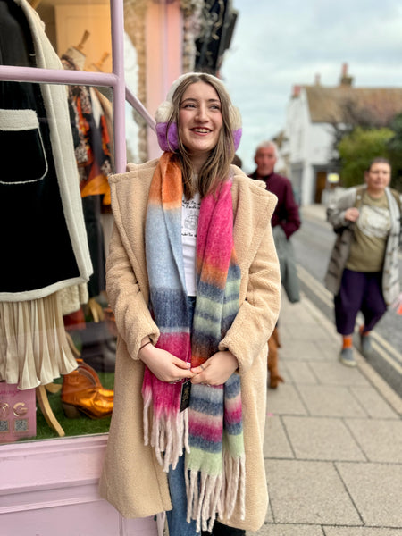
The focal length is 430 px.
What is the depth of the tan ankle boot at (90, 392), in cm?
211.3
